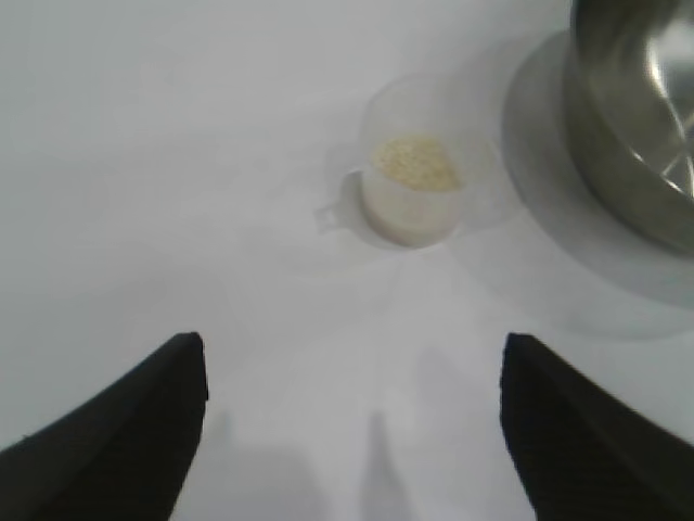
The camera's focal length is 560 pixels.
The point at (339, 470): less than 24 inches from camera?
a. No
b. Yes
b. Yes
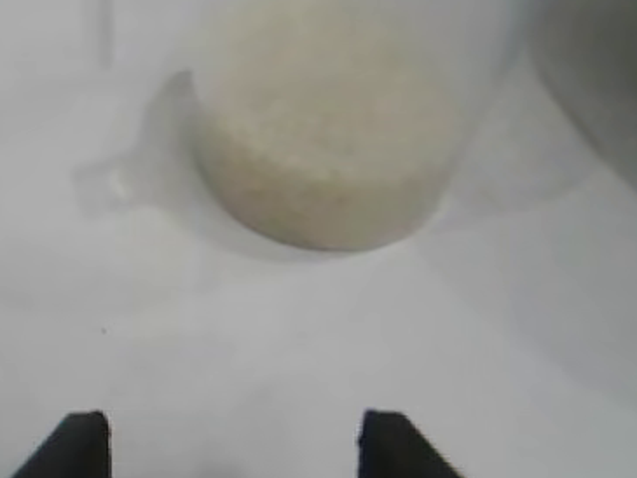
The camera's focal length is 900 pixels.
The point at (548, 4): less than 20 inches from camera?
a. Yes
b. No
a. Yes
